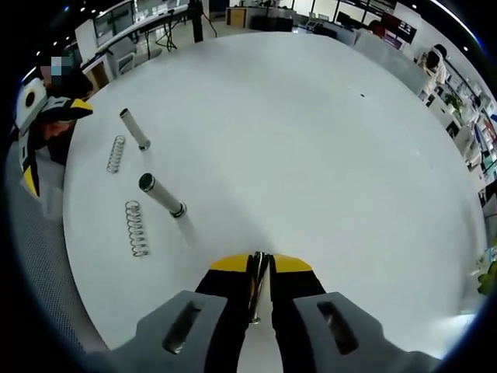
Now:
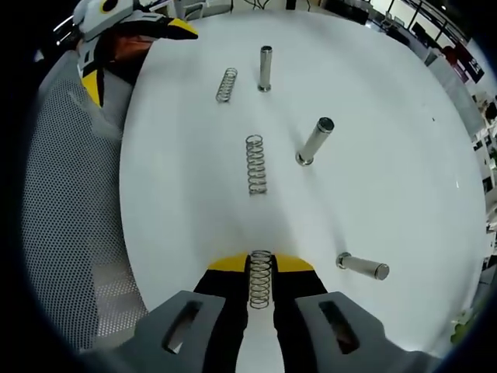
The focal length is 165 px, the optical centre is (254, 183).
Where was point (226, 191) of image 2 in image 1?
[125, 257]
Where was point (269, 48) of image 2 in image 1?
[127, 110]
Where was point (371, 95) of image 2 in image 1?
[267, 103]
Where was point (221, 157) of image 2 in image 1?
[117, 227]
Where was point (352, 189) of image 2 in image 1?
[241, 226]
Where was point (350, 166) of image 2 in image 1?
[235, 200]
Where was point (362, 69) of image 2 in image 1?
[259, 78]
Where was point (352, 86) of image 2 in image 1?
[241, 103]
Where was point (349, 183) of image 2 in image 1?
[235, 220]
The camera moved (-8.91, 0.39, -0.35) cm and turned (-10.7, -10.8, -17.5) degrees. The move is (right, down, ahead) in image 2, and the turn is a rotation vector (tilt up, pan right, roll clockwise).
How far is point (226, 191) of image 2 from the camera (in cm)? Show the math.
In image 1: (125, 257)
Lens distortion: too large to triangulate
Depth by eye ≈ 14.4 cm
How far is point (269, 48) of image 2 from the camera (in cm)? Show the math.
In image 1: (127, 110)
Lens distortion: too large to triangulate
Depth by eye ≈ 12.1 cm
